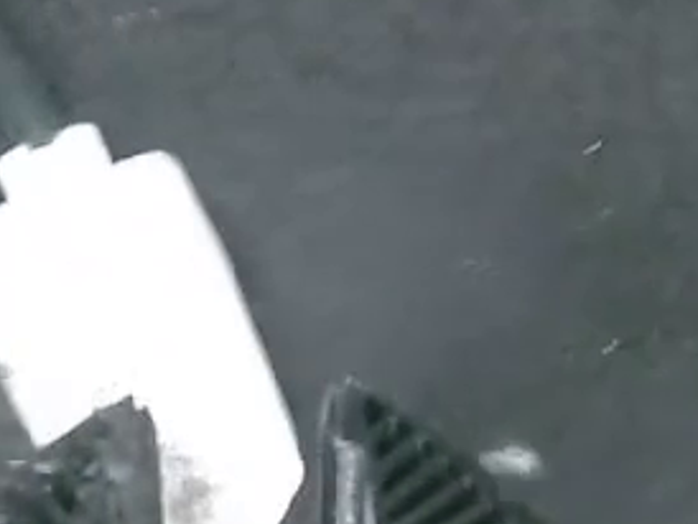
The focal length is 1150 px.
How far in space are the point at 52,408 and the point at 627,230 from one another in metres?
0.085

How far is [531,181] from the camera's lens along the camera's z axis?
16.3cm

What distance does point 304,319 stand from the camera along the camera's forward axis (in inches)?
6.46

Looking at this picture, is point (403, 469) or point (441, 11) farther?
point (441, 11)

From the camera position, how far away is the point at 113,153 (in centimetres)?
14.8

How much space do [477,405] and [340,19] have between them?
2.49 inches

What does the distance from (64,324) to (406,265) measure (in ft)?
0.159

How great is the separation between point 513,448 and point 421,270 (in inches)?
1.39

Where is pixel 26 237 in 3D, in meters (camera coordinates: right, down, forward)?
(-0.041, -0.003, 0.146)

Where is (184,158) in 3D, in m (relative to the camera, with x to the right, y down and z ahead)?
(-0.022, -0.014, 0.151)

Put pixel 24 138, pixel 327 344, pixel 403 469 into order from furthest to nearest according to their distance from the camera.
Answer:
pixel 327 344
pixel 24 138
pixel 403 469

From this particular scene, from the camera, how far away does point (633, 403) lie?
18.2 cm

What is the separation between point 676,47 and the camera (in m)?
0.160

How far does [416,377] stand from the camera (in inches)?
6.78

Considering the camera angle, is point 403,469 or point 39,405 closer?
point 403,469

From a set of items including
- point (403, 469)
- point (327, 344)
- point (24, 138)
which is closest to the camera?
point (403, 469)

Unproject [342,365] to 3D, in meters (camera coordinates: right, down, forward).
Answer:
(-0.001, 0.015, 0.169)

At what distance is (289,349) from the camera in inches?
6.51

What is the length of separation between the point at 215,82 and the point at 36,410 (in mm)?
52

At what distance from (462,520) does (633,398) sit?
80mm

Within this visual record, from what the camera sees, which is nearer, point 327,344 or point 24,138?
point 24,138

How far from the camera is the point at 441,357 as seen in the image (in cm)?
17.2

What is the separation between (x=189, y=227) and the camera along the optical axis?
15.1cm
